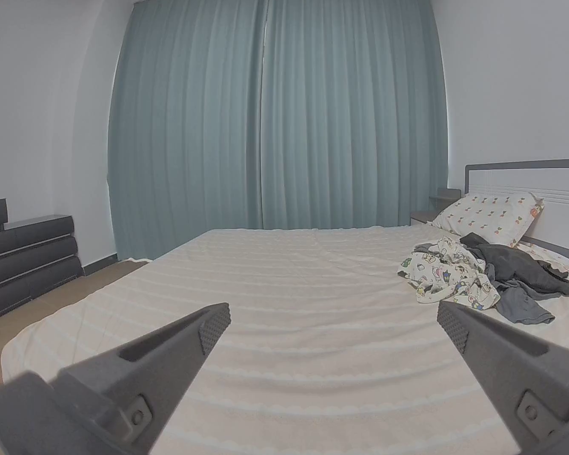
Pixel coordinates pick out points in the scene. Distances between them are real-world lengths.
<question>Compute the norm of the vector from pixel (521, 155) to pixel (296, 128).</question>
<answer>Approx. 1.61 meters.</answer>
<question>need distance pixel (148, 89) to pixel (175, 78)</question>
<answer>Approx. 0.32 meters.</answer>
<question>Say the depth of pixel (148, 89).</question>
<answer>Approx. 1.76 meters.</answer>
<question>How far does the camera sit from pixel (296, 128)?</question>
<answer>Approx. 1.67 meters.</answer>
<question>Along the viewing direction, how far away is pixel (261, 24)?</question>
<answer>Approx. 1.50 meters.</answer>
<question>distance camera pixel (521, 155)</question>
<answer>Approx. 0.74 meters.</answer>
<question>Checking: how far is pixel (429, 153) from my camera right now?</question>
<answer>Approx. 1.59 meters.</answer>
